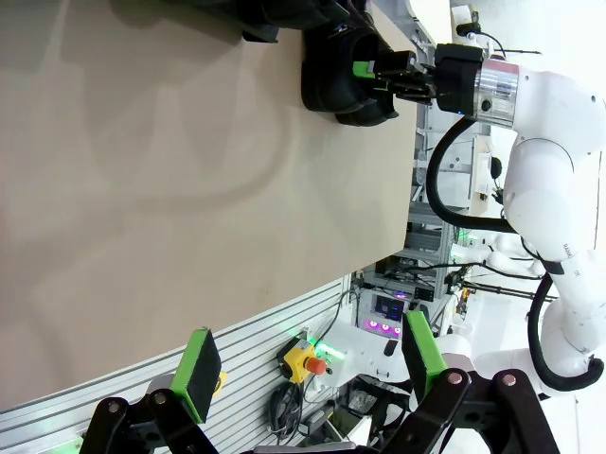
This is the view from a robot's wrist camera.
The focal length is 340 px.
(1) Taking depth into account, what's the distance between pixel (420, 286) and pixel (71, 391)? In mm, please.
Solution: 2681
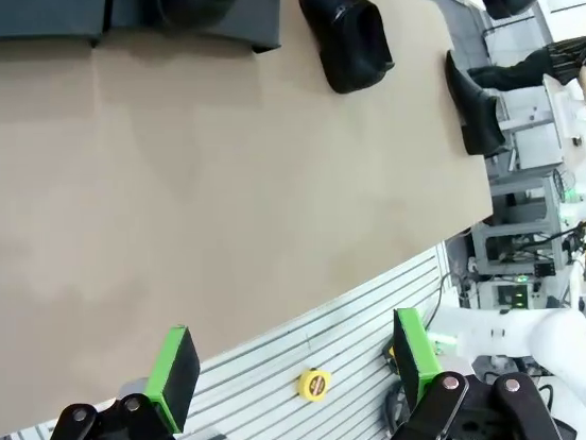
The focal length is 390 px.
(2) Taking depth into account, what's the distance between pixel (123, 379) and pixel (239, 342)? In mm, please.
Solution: 148
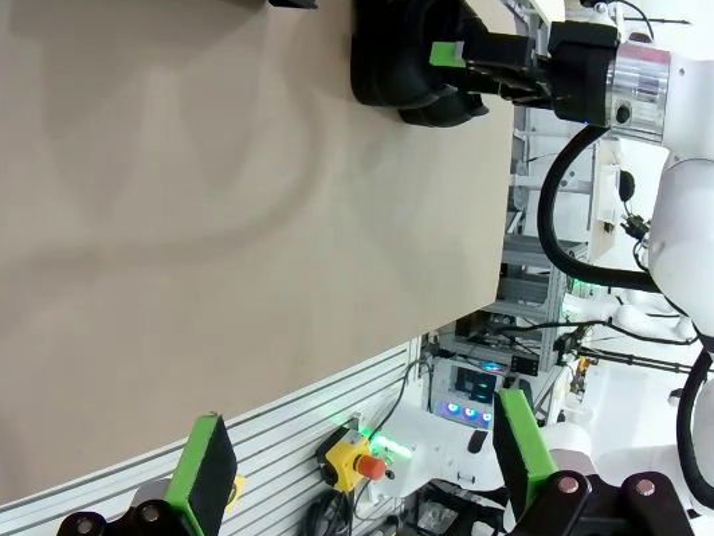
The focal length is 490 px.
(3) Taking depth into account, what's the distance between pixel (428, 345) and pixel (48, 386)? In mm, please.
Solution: 2837
